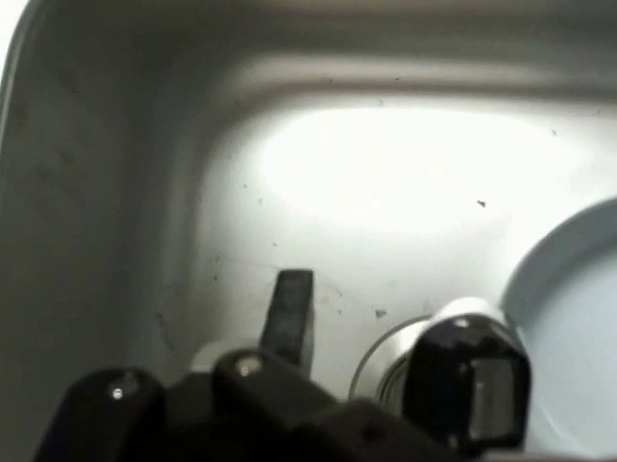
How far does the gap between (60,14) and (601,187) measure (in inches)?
11.95

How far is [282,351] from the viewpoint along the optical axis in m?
0.13

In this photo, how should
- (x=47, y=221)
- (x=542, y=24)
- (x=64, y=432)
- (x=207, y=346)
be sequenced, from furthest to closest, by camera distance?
(x=207, y=346)
(x=542, y=24)
(x=47, y=221)
(x=64, y=432)

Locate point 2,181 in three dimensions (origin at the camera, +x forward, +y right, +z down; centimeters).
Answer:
(33.7, -13.9, -2.3)

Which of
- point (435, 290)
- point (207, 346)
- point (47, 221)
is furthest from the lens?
point (207, 346)

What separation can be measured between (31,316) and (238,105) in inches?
7.03

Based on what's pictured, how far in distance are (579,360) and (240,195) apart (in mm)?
226

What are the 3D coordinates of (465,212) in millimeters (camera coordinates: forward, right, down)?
(424, 94, -11)

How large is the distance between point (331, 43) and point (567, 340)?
0.733 feet

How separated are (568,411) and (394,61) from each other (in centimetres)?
23.0

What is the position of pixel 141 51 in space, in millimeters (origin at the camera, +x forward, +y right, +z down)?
(414, -94, -102)

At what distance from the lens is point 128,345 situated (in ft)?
1.46

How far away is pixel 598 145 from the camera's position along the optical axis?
40.8 cm

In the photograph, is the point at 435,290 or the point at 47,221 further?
the point at 435,290

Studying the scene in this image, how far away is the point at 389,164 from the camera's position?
436mm

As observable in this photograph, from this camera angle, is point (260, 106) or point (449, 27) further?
point (260, 106)

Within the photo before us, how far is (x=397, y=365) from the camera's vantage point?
1.396 feet

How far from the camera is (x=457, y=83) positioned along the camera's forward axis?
0.43 meters

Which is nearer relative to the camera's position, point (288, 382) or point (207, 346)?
point (288, 382)

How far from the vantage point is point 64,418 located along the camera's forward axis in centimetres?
10.2

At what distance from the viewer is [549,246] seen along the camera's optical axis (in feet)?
1.20

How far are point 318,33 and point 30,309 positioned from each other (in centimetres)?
22.2

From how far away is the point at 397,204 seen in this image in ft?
1.42
